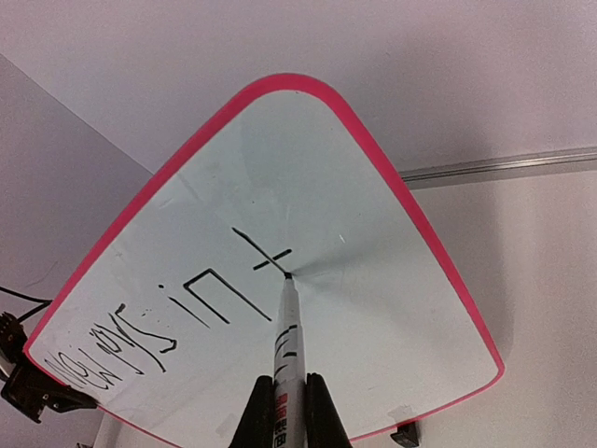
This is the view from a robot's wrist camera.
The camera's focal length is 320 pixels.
At which pixel can you see the board, and how far away, in centimeters? (373, 308), 15.8 cm
Do you see a marker anywhere? yep
Tell me how far into the scene the point at (94, 67) sits, measured from the camera. (Unit: centimeters) 47.8 cm
what is distance of the point at (472, 404) to the camera
(Unit: centimeters) 22.5 cm
